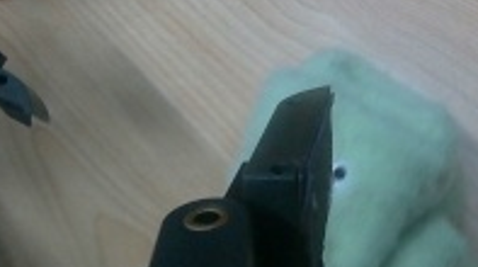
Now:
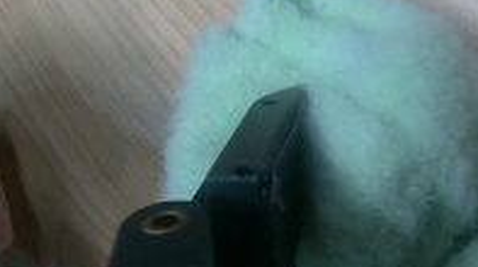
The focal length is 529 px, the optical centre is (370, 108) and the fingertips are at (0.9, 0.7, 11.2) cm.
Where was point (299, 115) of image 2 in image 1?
[325, 116]
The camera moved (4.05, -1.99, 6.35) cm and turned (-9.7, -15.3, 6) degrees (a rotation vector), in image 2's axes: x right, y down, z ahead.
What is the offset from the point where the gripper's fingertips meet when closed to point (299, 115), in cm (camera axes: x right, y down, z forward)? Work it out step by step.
Same point in image 1: (325, 116)
Lens distortion: small
Without the rotation = (325, 116) rotated by (9.7, 15.3, -6) degrees = (464, 22)
Shift in x = 464 − 299 = 165 px
Pixels from centre = 464 − 370 = 94 px
Depth = (focal length × move right − pixels from centre × move ahead) ÷ shift = (529 × 4.05 − 94 × 6.35) ÷ 165 = (2142.45 − 596.9) ÷ 165 = 1545.55 ÷ 165 = 9.4 cm
Right of the camera = (x − centre x) × depth ÷ focal length = (299 − 370) × 9.4 ÷ 529 = -1.3 cm
Down from the camera = (y − centre y) × depth ÷ focal length = (115 − 108) × 9.4 ÷ 529 = 0.1 cm
Offset = (right, down, depth) − fingertips = (-1.3, 0.1, 9.4) − (0.9, 0.7, 11.2) = (-2.2, -0.6, -1.8) cm
Between the fingers? maybe
